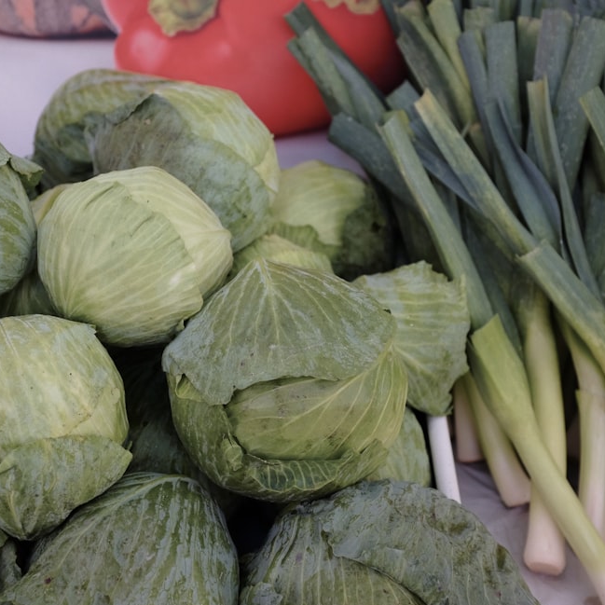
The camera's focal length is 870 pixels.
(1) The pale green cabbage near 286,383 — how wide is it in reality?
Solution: roughly 18 centimetres
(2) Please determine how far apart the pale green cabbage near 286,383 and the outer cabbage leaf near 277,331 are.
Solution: roughly 4 centimetres
